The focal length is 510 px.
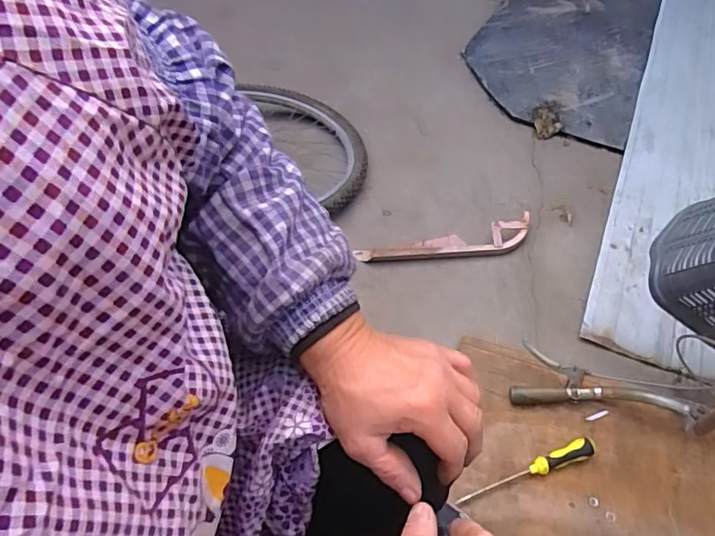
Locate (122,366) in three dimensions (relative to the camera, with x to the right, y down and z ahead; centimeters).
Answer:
(-9.7, 4.2, 24.5)

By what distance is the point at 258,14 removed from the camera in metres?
1.734

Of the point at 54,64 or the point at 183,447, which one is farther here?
the point at 183,447

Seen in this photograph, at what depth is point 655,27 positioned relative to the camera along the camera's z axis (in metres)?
1.569

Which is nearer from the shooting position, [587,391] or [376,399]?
[376,399]

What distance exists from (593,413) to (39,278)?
864 millimetres

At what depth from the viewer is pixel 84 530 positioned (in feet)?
0.721

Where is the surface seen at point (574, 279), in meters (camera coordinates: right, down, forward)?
(0.459, 0.025, 1.018)

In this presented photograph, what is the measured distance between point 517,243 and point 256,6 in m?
1.256

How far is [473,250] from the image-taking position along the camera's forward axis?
3.521 ft

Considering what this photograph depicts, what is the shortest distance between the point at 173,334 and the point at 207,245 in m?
0.137

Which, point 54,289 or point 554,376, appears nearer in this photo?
point 54,289

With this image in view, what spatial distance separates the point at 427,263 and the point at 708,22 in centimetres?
145.9

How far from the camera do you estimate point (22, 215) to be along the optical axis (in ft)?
0.615

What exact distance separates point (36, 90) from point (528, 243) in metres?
1.020

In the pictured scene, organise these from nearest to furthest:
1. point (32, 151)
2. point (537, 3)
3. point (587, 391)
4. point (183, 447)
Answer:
1. point (32, 151)
2. point (183, 447)
3. point (587, 391)
4. point (537, 3)

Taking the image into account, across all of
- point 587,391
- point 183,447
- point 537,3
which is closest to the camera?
point 183,447

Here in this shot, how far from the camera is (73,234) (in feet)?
0.653

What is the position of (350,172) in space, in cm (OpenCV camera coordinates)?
(-0.8, -22.5, 121.5)

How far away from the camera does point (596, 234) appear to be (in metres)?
1.086

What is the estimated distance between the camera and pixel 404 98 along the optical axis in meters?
1.459

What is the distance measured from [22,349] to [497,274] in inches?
37.54

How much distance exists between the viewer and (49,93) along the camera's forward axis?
0.639 ft
